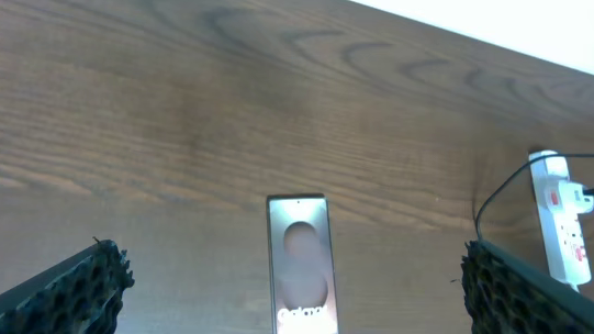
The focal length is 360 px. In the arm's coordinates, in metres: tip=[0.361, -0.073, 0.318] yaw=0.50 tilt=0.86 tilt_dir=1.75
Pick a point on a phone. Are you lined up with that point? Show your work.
Phone: pixel (302, 284)
Where the gripper would land, going straight down: (181, 264)
Offset right in the picture ≈ 0.139 m
Offset up in the picture ≈ -0.020 m
Picture right, in the arm's axes = (cos(yaw), sin(yaw)) = (cos(0.50), sin(0.50)) = (0.878, 0.479)
Picture up, in the arm's axes = (-sin(yaw), cos(yaw)) = (-0.479, 0.878)
Move = offset right × picture right + offset up × picture up = 0.139 × (0.878, 0.479) + (-0.020) × (-0.479, 0.878) = (0.132, 0.049) m
New position = tip + move = (0.361, -0.073) + (0.132, 0.049) = (0.493, -0.024) m
Length of the move = √(0.132² + 0.049²) = 0.141 m
Lined up (within 0.02 m)? 0.141 ≥ 0.02, so no
